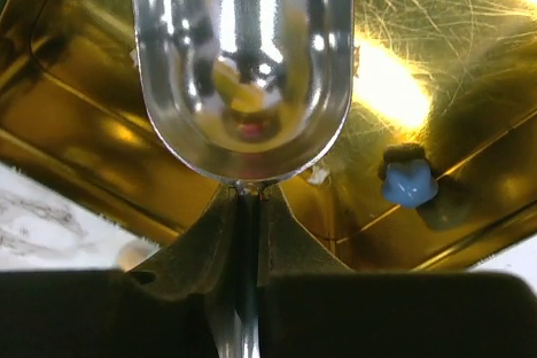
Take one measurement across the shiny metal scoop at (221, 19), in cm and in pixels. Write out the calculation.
True size ≈ 5.6 cm
Edge pixels: (135, 19), (351, 19)
Size in pixels = 351 − 135 = 216 px
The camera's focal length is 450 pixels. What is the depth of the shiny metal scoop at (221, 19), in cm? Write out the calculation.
Depth = focal length × true size ÷ size in pixels = 450 × 5.6 ÷ 216 = 11.7 cm
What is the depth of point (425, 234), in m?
0.184
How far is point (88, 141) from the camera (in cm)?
15.9
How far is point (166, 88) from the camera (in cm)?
11.9
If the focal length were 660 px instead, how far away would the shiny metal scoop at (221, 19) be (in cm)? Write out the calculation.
Depth = focal length × true size ÷ size in pixels = 660 × 5.6 ÷ 216 = 17.1 cm
